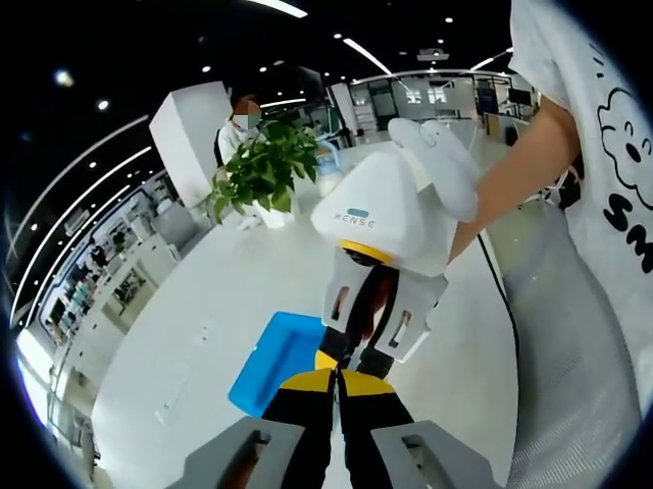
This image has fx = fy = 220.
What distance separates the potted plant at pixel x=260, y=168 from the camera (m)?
0.517
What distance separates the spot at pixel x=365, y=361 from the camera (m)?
0.155
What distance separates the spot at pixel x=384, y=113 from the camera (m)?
4.082
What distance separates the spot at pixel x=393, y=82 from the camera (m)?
3.504
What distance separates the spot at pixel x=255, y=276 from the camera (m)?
0.534
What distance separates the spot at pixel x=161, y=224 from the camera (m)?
1.515
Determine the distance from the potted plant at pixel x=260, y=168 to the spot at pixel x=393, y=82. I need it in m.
5.089
